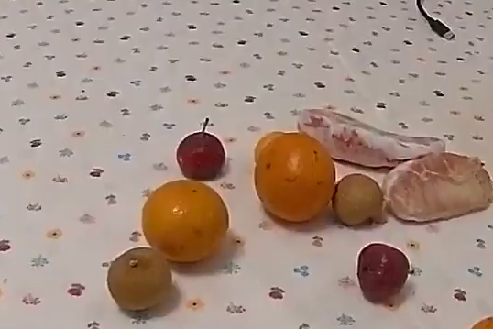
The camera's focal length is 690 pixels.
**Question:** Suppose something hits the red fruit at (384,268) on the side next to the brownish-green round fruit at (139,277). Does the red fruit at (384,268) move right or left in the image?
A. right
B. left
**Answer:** A.

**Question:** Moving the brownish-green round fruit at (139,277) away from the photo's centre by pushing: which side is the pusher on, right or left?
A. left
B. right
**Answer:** B.

